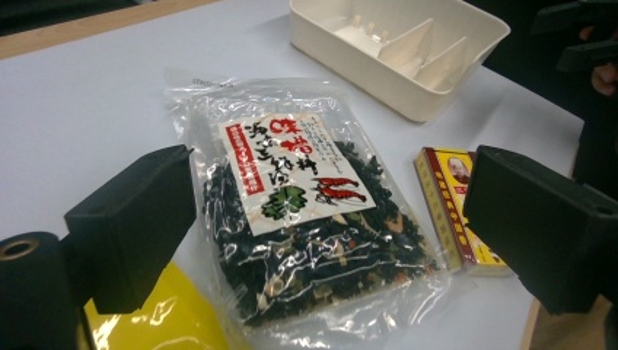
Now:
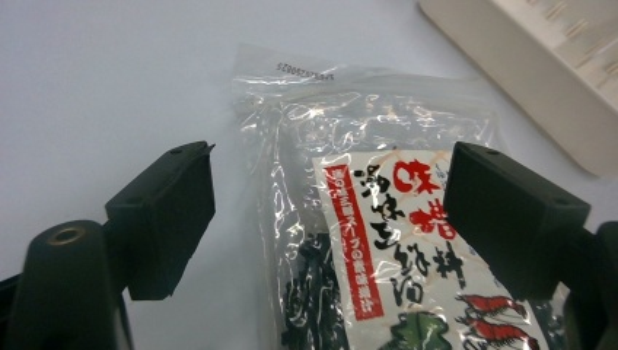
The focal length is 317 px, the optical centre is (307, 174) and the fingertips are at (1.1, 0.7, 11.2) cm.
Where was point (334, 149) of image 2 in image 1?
[231, 118]
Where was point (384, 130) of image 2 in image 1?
[264, 106]
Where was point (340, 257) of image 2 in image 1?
[236, 166]
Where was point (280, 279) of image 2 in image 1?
[201, 182]
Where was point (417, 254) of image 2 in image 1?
[285, 161]
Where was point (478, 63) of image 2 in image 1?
[333, 69]
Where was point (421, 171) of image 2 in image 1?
[289, 123]
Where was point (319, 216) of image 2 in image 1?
[223, 151]
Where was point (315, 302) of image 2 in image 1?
[221, 189]
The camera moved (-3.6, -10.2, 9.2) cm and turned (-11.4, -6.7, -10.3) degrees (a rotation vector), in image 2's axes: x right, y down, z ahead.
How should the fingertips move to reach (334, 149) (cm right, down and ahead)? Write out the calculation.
Same point in image 1: (231, 118)
Lens distortion: small
Corrected for the turn = (231, 118) rotated by (11.4, 6.7, 10.3) degrees = (283, 42)
Parallax in y = 42 − 149 = -107 px
Pixels from centre = 42 − 174 = -132 px
Depth = (focal length × move down − pixels from centre × move ahead) ÷ parallax = (317 × (-10.2) − (-132) × 9.2) ÷ (-107) = (-3233.4 − (-1214.4)) ÷ (-107) = -2019 ÷ (-107) = 18.9 cm
Right of the camera = (x − centre x) × depth ÷ focal length = (334 − 307) × 18.9 ÷ 317 = 1.6 cm
Down from the camera = (y − centre y) × depth ÷ focal length = (149 − 174) × 18.9 ÷ 317 = -1.5 cm
Offset = (right, down, depth) − fingertips = (1.6, -1.5, 18.9) − (1.1, 0.7, 11.2) = (0.5, -2.2, 7.7) cm
Between the fingers? no
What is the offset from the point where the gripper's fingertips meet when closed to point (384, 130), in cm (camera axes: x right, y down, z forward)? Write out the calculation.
Same point in image 1: (264, 106)
Lens distortion: small
Corrected for the turn = (264, 106) rotated by (11.4, 6.7, 10.3) degrees = (319, 33)
Parallax in y = 33 − 130 = -97 px
Pixels from centre = 33 − 174 = -141 px
Depth = (focal length × move down − pixels from centre × move ahead) ÷ parallax = (317 × (-10.2) − (-141) × 9.2) ÷ (-97) = (-3233.4 − (-1297.2)) ÷ (-97) = -1936.2 ÷ (-97) = 20.0 cm
Right of the camera = (x − centre x) × depth ÷ focal length = (384 − 307) × 20.0 ÷ 317 = 4.9 cm
Down from the camera = (y − centre y) × depth ÷ focal length = (130 − 174) × 20.0 ÷ 317 = -2.8 cm
Offset = (right, down, depth) − fingertips = (4.9, -2.8, 20.0) − (1.1, 0.7, 11.2) = (3.8, -3.5, 8.8) cm
Between the fingers? no
